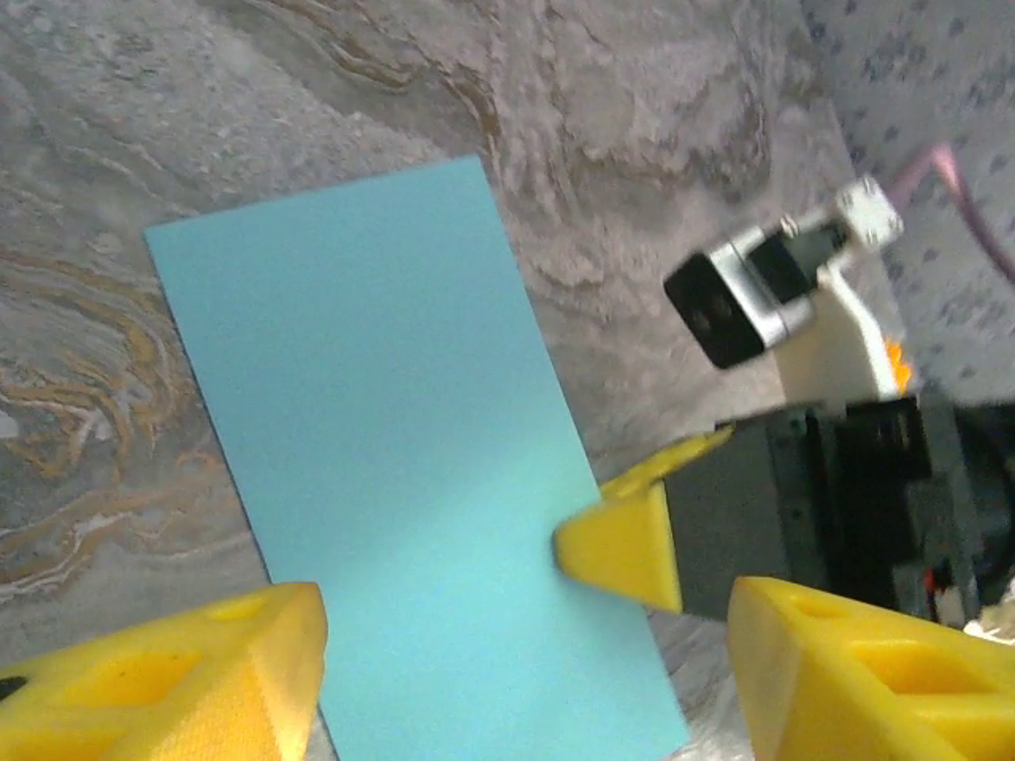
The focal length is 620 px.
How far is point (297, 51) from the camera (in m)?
0.20
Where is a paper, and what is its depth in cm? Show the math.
Pixel: (357, 324)
Edge pixels: (261, 546), (574, 432)
Size in the image = sqrt((574 - 261)^2 + (546 - 432)^2) = 333 px
Actual size: about 9.7 cm
Distance = focal length * actual size / size in the image = 620 * 9.7 / 333 = 18.1 cm
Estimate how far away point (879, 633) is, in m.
0.07
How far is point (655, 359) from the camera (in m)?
0.29
